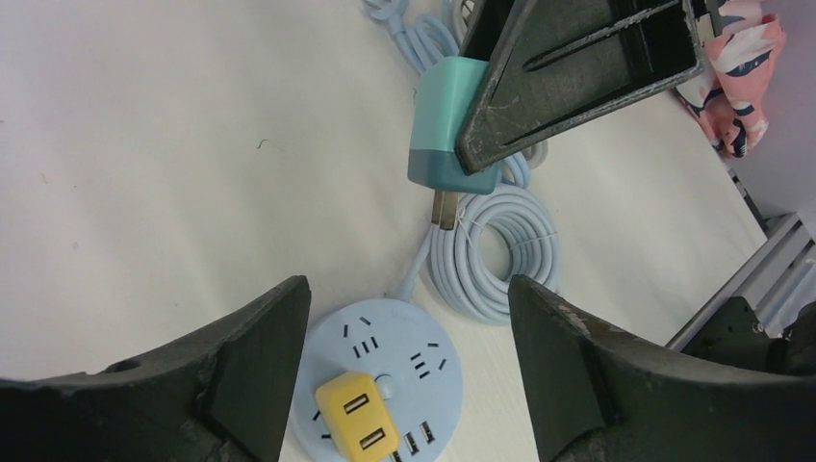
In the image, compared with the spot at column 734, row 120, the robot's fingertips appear lower.
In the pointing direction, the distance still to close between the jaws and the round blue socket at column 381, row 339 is 3.2 centimeters.
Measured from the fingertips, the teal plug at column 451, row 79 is 7.2 centimeters away.
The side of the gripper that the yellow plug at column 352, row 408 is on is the left.
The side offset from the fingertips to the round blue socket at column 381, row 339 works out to 1.8 centimeters left.
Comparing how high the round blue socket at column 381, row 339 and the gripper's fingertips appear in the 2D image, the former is lower.
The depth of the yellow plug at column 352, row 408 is 19.7 centimeters.
